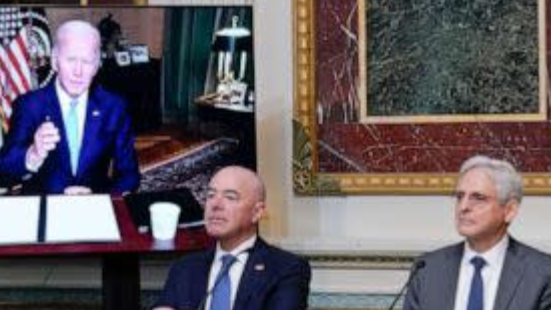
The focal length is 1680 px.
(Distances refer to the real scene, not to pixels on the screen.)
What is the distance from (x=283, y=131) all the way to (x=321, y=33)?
1.44 ft

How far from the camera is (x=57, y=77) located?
6371mm

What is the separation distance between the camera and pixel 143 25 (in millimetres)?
6428

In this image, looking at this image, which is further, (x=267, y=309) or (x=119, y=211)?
(x=119, y=211)

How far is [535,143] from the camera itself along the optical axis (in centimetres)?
670

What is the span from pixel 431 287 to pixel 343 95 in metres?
2.30

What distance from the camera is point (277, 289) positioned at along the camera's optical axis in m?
5.07

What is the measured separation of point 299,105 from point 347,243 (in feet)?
2.03

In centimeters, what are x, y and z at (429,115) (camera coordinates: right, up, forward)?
(63, 16, 683)

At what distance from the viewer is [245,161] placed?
21.1 ft

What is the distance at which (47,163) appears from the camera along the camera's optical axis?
6337 mm

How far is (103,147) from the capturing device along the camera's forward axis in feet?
20.9

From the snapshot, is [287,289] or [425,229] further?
[425,229]

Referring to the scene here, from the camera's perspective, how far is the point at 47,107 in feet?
20.9

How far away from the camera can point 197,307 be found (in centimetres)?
513

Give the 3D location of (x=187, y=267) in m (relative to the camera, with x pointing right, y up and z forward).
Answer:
(-0.27, -0.35, 5.24)

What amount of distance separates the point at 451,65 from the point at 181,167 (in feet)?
4.00

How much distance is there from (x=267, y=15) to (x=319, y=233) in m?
0.94

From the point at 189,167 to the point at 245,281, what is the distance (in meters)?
1.36

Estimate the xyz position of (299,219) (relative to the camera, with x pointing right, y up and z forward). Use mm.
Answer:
(100, -267, 7004)

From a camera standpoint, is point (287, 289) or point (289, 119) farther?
point (289, 119)
